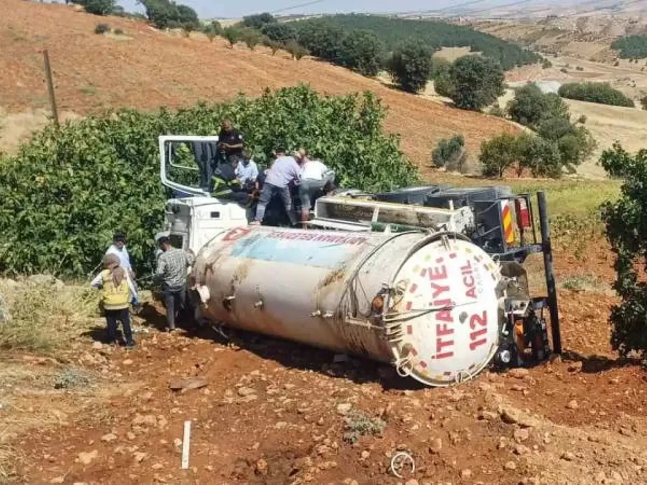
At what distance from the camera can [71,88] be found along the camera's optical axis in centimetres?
5141

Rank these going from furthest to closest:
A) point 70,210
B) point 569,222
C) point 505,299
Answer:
point 569,222 > point 70,210 > point 505,299

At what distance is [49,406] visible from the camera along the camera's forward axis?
8580 millimetres

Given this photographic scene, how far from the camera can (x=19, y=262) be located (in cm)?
1408

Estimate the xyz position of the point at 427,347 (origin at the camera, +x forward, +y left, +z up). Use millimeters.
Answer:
(7966, -1002, -1020)

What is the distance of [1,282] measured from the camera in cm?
1309

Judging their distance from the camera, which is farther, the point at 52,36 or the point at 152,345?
the point at 52,36

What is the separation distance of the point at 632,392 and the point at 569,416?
739 mm

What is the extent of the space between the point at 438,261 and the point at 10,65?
5307cm

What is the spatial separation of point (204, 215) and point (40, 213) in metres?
4.24

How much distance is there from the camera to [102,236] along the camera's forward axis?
13872mm

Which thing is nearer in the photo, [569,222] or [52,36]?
[569,222]

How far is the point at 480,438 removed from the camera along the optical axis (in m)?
6.79

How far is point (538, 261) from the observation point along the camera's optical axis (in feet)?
54.5

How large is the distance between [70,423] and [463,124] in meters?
52.4

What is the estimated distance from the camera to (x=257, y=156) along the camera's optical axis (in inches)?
621

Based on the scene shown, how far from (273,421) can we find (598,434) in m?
3.03

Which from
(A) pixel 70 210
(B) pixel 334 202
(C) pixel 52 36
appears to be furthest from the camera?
(C) pixel 52 36

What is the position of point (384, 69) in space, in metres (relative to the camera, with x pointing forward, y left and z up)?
(77.16, -5.74, 16.26)

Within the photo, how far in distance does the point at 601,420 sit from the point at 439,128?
161 ft

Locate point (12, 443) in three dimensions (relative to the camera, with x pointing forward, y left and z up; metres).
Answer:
(7.59, 2.89, -1.87)

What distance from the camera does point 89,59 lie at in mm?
58647

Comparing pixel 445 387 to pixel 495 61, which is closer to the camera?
pixel 445 387
